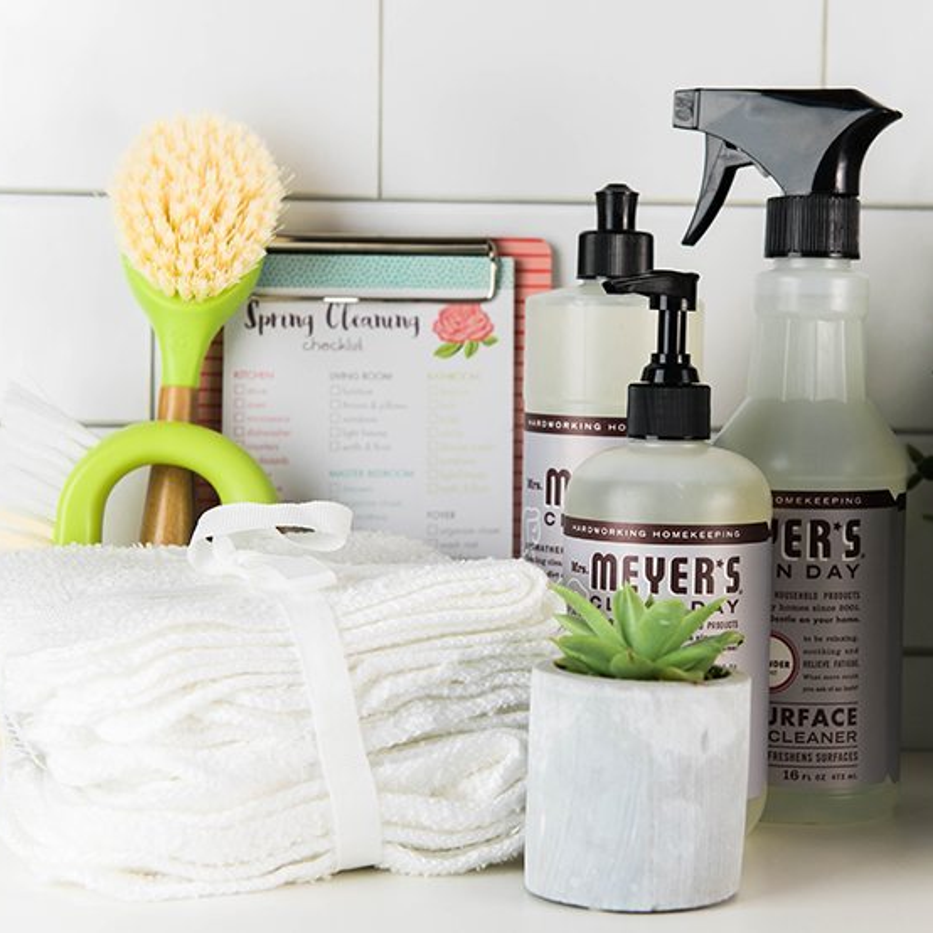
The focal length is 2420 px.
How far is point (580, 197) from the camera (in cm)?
97.8
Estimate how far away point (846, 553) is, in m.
0.854
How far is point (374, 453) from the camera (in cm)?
96.7
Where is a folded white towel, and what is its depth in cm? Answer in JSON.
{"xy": [231, 714], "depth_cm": 75.9}
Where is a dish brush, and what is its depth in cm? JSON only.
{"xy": [191, 265], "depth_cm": 91.2}
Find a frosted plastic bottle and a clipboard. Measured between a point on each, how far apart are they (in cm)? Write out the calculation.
Frosted plastic bottle: pixel (814, 447), depth ≈ 85.1 cm
Clipboard: pixel (386, 379), depth ≈ 96.8 cm
Gap in the image plane ≈ 16.1 cm
Depth gap = 96.8 - 85.1 = 11.7 cm
Total distance = √(gap in the image plane² + depth gap²) = √(16.1² + 11.7²) = 19.9 cm
